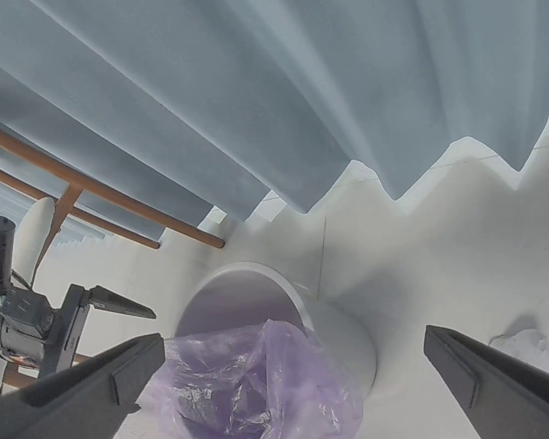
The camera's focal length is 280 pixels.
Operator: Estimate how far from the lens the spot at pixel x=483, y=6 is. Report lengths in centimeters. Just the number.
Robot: 19
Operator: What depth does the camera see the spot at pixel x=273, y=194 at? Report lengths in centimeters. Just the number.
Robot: 69
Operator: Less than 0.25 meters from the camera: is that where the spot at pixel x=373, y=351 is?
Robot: no
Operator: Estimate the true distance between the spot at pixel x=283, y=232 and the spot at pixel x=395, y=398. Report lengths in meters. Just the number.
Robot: 0.40
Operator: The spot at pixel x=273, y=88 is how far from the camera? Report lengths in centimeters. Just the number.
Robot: 38
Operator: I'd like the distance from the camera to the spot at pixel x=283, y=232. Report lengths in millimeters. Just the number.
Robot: 635
